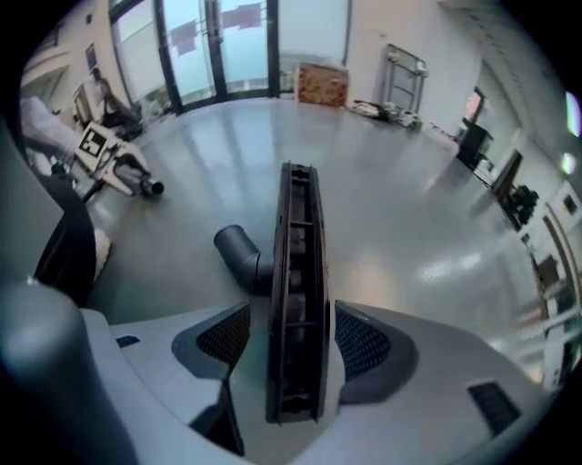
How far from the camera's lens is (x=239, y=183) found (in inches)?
10.31

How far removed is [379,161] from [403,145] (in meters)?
0.433

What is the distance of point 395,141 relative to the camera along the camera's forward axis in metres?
0.554

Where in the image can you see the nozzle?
(297, 272)

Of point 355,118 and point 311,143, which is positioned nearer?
point 311,143

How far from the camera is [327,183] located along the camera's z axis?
0.281 metres

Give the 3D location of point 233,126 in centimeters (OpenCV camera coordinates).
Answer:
(-25.8, -49.3, 49.9)

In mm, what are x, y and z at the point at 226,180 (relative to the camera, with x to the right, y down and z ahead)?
(-136, -119, 269)

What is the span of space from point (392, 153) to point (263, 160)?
0.505 metres

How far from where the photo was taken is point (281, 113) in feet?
2.236

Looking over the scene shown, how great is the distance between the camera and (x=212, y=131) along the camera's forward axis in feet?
1.571

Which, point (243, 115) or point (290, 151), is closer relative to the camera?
point (290, 151)

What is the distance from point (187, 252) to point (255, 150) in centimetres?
32.4

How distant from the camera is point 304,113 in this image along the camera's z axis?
0.722 metres

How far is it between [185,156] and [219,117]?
0.517m

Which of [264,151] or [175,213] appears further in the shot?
[264,151]

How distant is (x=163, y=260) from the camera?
17.5cm

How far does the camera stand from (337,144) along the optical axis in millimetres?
403
